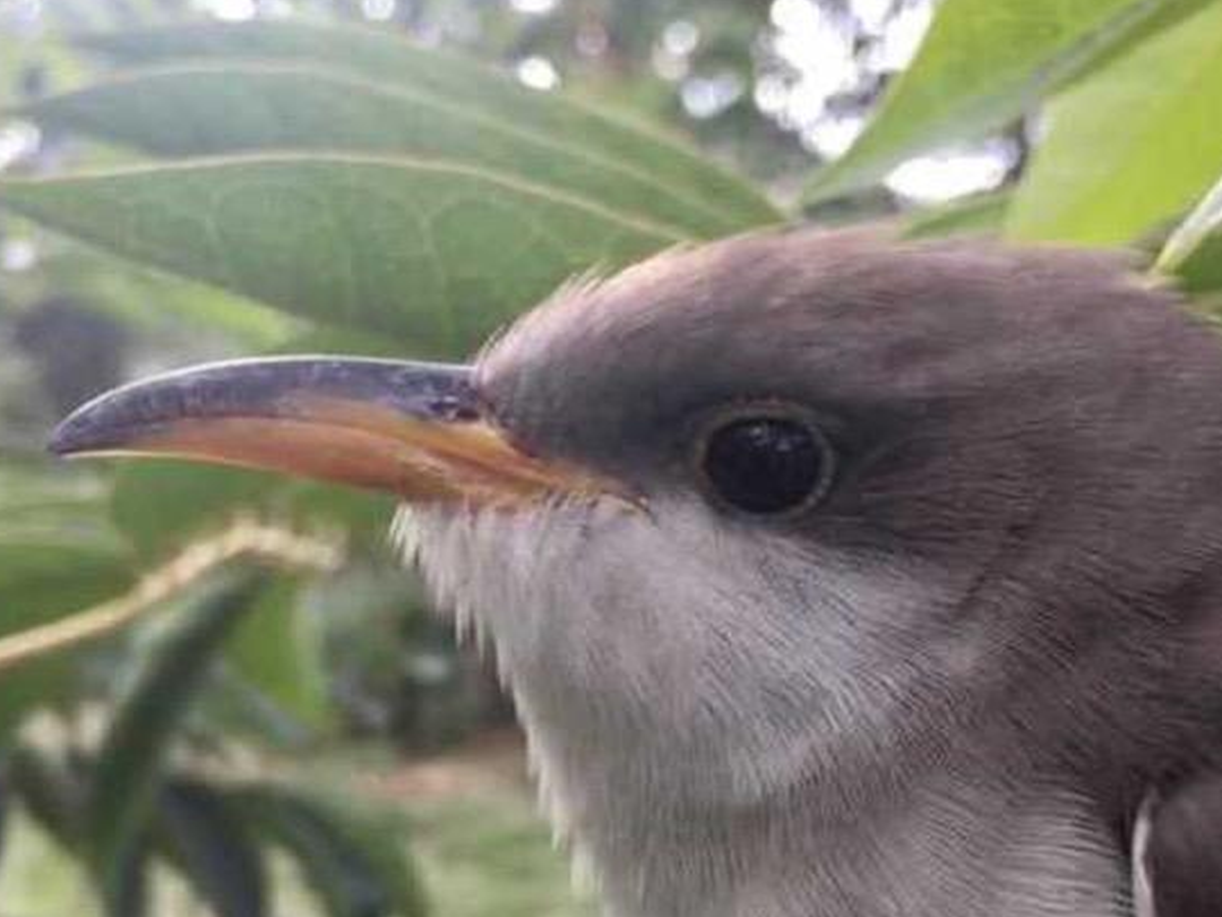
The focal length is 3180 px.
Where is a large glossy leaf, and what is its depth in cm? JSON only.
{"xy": [372, 125], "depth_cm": 21.4}
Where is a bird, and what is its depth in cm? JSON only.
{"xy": [1017, 682], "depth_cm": 18.5}
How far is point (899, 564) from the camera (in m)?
0.193
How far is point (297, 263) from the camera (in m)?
0.203
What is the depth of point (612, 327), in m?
0.197
